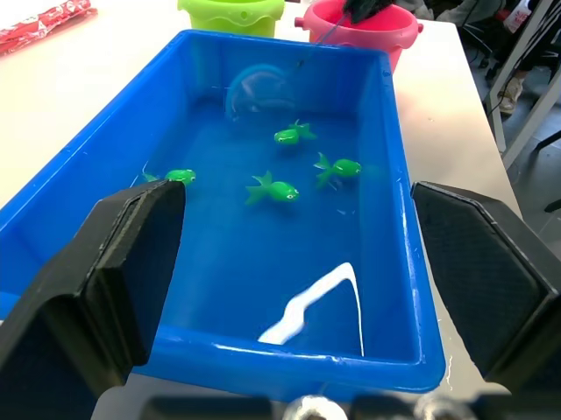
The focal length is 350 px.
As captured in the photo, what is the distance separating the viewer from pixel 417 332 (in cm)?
12.7

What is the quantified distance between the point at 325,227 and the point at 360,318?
0.225 ft

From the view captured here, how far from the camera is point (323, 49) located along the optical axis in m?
0.303

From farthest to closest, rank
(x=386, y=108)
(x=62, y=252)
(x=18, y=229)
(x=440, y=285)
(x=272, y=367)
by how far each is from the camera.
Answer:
(x=386, y=108), (x=18, y=229), (x=272, y=367), (x=440, y=285), (x=62, y=252)

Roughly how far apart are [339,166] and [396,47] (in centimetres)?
14.2

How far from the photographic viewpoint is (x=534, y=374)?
61 millimetres

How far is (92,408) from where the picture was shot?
0.206ft

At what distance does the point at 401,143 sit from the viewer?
210mm

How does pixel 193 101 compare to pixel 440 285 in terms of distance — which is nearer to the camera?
pixel 440 285

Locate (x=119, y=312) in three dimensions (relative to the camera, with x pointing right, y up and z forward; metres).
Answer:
(-0.029, -0.018, 0.061)

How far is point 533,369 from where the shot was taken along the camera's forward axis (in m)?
0.061

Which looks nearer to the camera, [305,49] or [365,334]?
[365,334]

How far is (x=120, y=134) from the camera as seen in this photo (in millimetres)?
230

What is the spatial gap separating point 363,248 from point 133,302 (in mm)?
179

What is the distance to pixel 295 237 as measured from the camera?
23.4 cm

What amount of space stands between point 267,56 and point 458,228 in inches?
11.11

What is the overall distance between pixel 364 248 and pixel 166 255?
162 mm

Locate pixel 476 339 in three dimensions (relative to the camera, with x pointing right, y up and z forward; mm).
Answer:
(41, -27, 71)

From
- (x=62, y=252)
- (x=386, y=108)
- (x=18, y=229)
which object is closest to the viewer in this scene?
(x=62, y=252)

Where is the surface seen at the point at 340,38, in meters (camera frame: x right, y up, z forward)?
(0.053, 0.157, 0.311)

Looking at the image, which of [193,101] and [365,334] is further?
[193,101]

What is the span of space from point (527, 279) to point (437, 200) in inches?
1.26

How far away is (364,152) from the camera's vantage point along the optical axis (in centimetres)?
27.2
